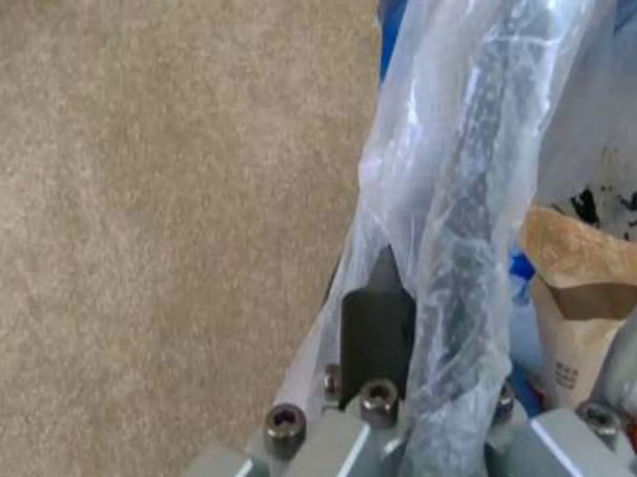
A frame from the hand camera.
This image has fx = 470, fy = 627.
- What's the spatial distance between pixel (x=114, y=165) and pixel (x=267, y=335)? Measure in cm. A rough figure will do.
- 21 centimetres
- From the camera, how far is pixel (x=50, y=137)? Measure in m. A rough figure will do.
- 0.52 metres
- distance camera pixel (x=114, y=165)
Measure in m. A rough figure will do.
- 0.52 metres
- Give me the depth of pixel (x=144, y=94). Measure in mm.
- 544 millimetres
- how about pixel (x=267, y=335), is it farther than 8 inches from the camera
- yep
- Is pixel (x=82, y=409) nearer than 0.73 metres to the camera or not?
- yep
